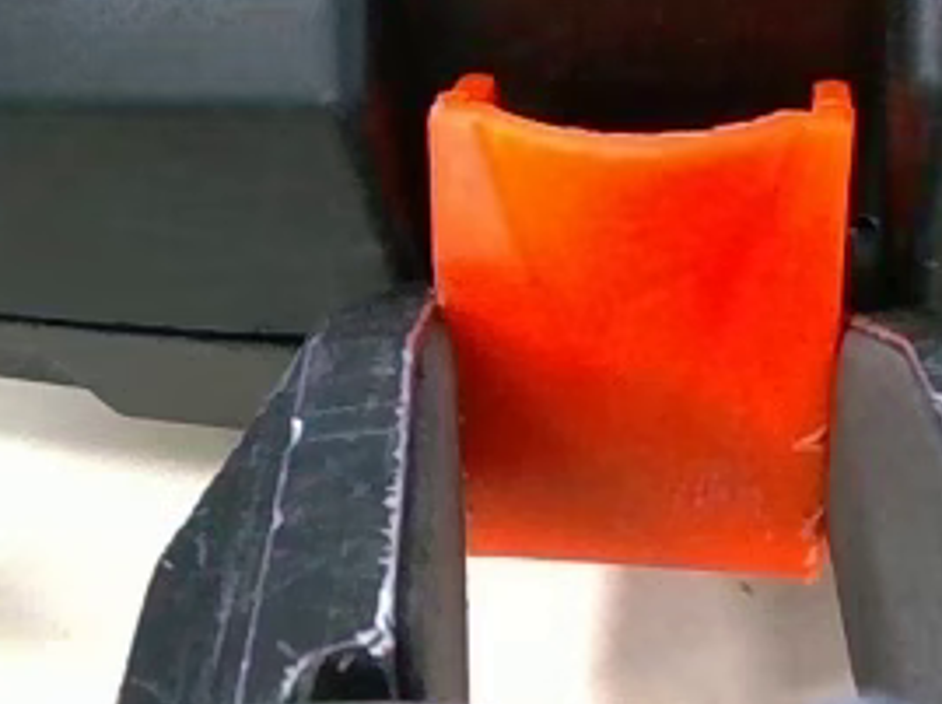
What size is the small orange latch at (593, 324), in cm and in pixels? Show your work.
True size ~ 2.7 cm
Edge pixels: (449, 322), (837, 330)
Size in the image = sqrt((837 - 449)**2 + (330 - 322)**2) = 388 px
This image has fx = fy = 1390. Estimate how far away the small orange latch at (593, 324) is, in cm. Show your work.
Depth = focal length * true size / size in the image = 1390 * 2.7 / 388 = 9.7 cm
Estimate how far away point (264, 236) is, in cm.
10.0
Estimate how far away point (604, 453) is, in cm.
10.3
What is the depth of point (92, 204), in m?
0.101
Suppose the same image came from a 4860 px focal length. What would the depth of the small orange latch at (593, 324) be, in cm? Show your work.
Depth = focal length * true size / size in the image = 4860 * 2.7 / 388 = 33.8 cm
